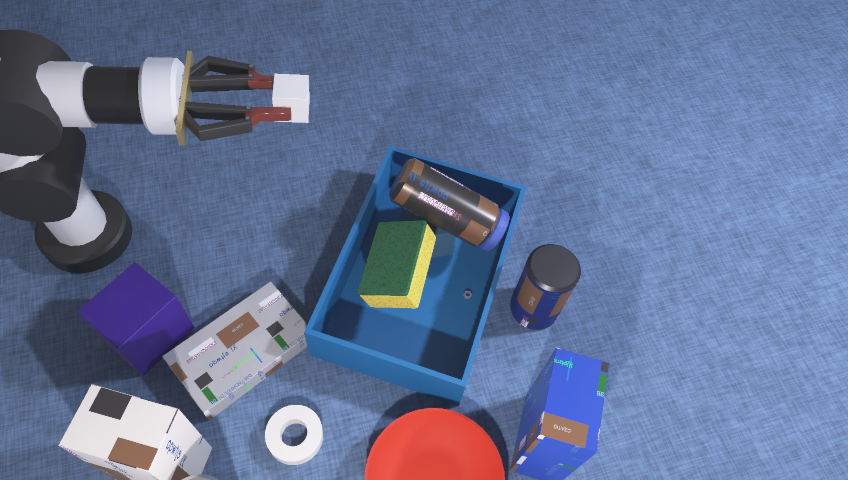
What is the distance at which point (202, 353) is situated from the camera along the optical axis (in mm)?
813

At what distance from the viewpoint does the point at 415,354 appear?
2.818ft

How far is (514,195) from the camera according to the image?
0.931m

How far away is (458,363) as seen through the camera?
85.7 centimetres

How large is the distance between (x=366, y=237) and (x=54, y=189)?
390 millimetres

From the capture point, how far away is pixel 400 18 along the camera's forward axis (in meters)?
1.179

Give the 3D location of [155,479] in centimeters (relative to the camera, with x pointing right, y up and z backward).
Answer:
(-26.4, -23.6, -65.6)

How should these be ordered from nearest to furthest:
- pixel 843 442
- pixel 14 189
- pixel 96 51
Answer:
pixel 14 189 → pixel 843 442 → pixel 96 51

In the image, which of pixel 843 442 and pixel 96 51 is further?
pixel 96 51

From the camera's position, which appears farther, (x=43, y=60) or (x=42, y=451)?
(x=42, y=451)

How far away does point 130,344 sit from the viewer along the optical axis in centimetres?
75.9

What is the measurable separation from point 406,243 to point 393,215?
0.489 feet

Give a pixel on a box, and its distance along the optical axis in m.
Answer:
(238, 349), 0.818 m

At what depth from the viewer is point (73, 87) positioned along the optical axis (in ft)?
2.198

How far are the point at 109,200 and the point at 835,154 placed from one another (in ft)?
3.650

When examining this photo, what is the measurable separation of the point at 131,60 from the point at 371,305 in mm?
613

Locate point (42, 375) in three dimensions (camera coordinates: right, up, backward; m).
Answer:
(-0.467, -0.166, -0.818)

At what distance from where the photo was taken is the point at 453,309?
895 mm
